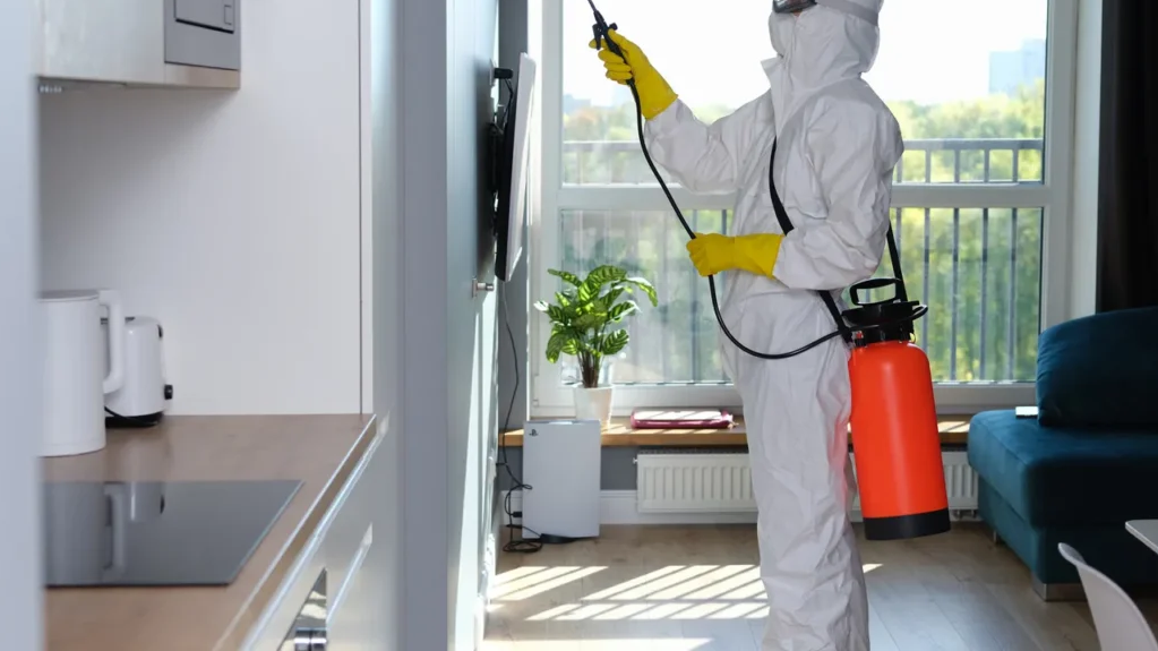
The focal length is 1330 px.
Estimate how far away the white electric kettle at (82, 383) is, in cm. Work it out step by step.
Endpoints: (81, 289), (82, 454)
Actual size ≈ 21.8 cm
Size in the image = √((82 − 81)² + (454 − 289)²) = 165 px
Depth = focal length × actual size / size in the image = 1330 × 21.8 / 165 = 175.7 cm
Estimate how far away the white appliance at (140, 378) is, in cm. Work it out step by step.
Endpoints: (140, 316), (140, 427)
Actual size ≈ 16.0 cm
Size in the image = 427 − 316 = 111 px
Depth = focal length × actual size / size in the image = 1330 × 16.0 / 111 = 191.7 cm
